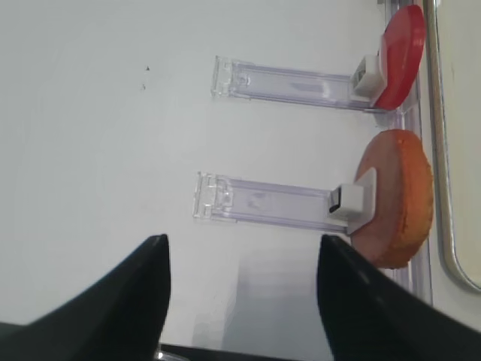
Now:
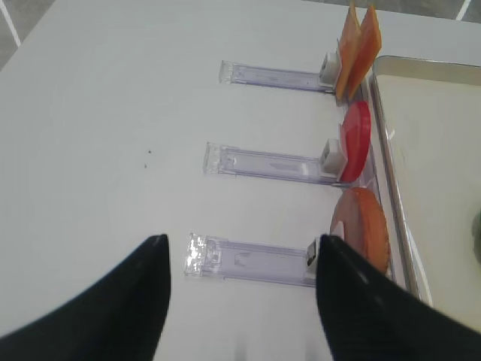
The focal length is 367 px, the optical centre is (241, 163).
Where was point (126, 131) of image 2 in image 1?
[118, 43]
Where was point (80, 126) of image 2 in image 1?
[63, 37]
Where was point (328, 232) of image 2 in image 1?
[354, 168]
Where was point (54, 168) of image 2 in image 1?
[39, 92]
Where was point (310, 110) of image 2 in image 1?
[344, 9]
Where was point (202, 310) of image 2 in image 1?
[213, 255]
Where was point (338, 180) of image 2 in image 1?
[372, 106]
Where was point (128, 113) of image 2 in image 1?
[119, 18]
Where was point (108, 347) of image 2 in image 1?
on the gripper
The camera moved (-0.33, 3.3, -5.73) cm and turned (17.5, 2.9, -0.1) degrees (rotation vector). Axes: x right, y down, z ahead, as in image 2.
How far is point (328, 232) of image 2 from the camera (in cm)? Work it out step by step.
Match in image 1: (354, 168)
Lens distortion: small
Without the rotation = (354, 168) rotated by (-17.5, -2.9, 0.1) degrees = (339, 284)
Shift in y = 284 - 232 = 52 px
Pixels from centre = 284 - 163 = 121 px
Depth = (focal length * move down - pixels from centre * move ahead) / shift = (367 * 3.3 - 121 * (-5.73)) / 52 = (1211.1 - (-693.33)) / 52 = 1904.43 / 52 = 36.6 cm
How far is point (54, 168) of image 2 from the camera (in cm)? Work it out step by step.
Match in image 1: (39, 92)
Lens distortion: small
Without the rotation = (39, 92) rotated by (-17.5, -2.9, 0.1) degrees = (17, 204)
Shift in x = 17 - 54 = -37 px
Pixels from centre = 17 - 241 = -224 px
Depth = (focal length * move right - pixels from centre * move ahead) / shift = (367 * (-0.33) - (-224) * (-5.73)) / (-37) = (-121.11 - 1283.52) / (-37) = -1404.63 / (-37) = 38.0 cm
